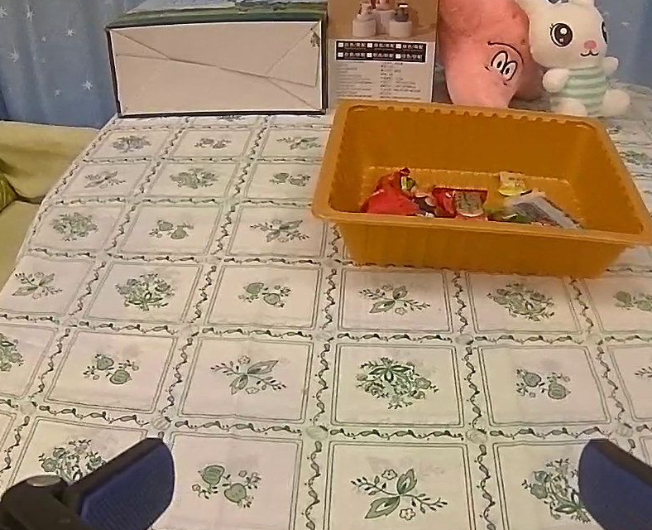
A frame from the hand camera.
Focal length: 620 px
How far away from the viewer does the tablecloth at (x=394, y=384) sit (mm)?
411 mm

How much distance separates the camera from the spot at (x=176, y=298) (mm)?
487 mm

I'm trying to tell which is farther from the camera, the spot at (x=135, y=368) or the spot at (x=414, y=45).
The spot at (x=414, y=45)

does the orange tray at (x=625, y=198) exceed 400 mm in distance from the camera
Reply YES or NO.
YES

